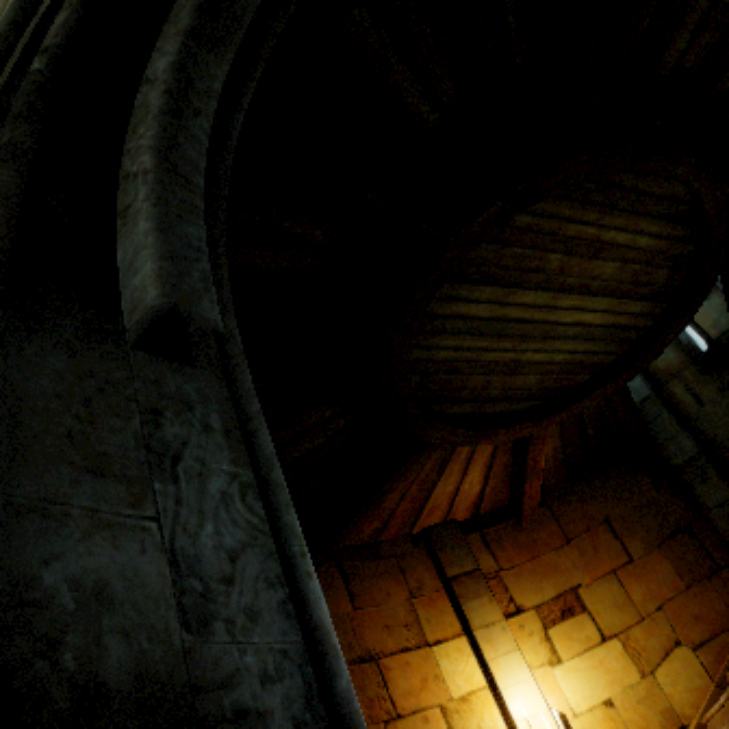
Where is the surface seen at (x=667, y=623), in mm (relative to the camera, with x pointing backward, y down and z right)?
(-8563, 3289, 3875)

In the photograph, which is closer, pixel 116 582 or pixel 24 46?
pixel 116 582

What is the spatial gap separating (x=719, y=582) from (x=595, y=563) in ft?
5.11

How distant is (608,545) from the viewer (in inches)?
366

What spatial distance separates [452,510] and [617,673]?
2.82 meters

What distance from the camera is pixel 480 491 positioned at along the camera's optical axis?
367 inches

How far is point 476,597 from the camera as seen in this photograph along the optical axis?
8.85m

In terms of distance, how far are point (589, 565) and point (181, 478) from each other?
9.00m

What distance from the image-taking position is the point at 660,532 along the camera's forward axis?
9.12m

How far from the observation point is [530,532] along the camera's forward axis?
9.63 metres

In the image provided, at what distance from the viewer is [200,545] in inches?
47.4

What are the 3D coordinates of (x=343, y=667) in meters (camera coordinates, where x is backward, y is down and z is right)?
(-1.19, 0.50, -0.03)

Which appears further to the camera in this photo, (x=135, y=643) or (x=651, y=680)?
(x=651, y=680)

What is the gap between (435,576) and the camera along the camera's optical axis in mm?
9118

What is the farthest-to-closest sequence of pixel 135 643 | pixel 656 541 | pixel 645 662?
pixel 656 541, pixel 645 662, pixel 135 643

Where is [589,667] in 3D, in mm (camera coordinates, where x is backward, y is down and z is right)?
(-8458, 3726, 2812)

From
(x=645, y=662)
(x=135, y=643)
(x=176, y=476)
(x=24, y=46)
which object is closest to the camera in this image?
(x=135, y=643)

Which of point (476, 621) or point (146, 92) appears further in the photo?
point (476, 621)

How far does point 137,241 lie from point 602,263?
541cm

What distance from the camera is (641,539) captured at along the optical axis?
9197 mm

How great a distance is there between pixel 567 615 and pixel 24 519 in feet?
29.5

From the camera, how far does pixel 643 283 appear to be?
6648 mm

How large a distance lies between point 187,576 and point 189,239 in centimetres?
78
